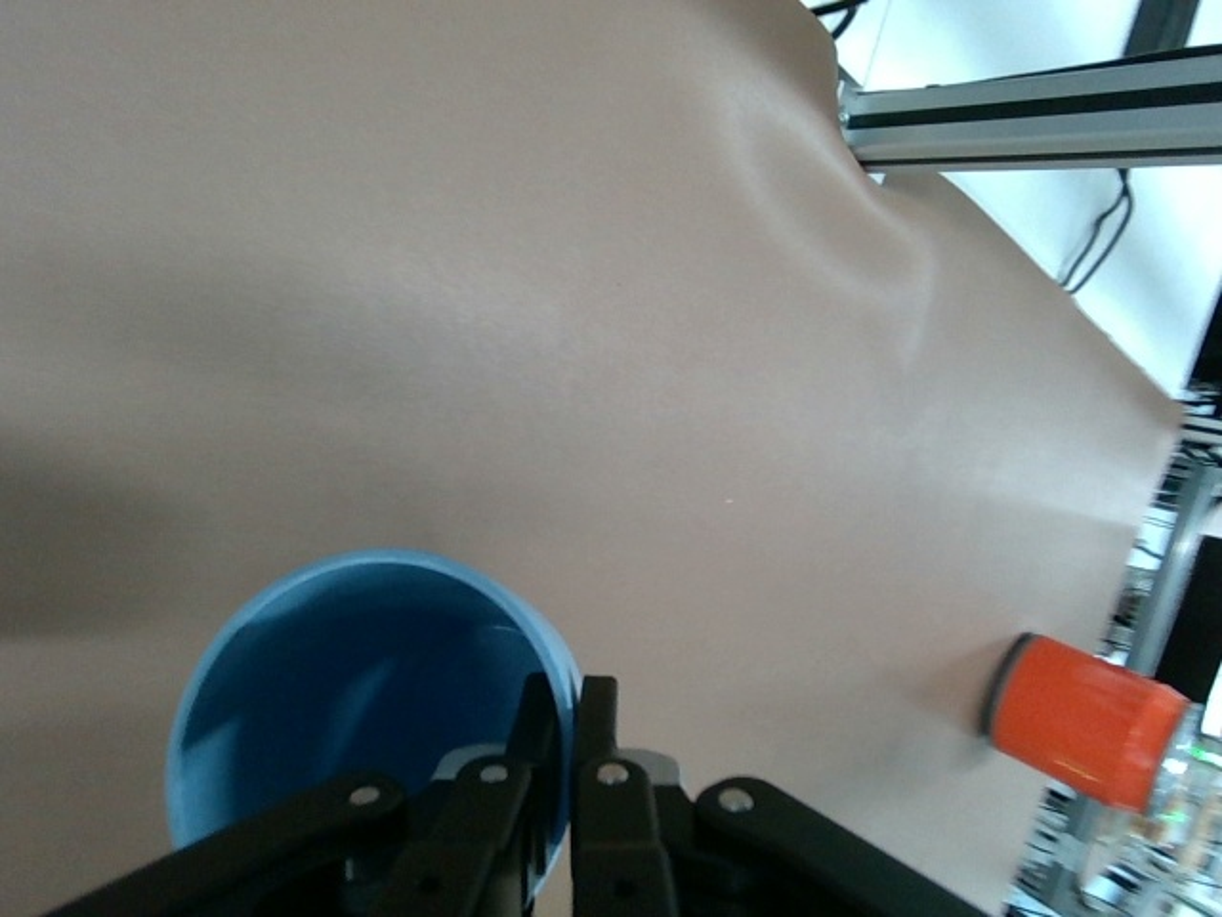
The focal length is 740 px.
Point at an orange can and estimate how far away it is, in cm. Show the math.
Pixel: (1079, 717)
Edges: (1055, 779), (1105, 661)
Span in pixels = sqrt((1105 - 1055)^2 + (779 - 661)^2) = 128 px
Actual span ≈ 17.4 cm
Distance = focal length * actual span / span in pixels = 740 * 17.4 / 128 = 100.6 cm
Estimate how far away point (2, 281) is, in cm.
24.5
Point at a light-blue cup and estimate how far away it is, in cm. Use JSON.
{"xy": [379, 660], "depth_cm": 21.2}
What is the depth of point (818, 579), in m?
0.65
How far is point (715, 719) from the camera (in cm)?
59.6
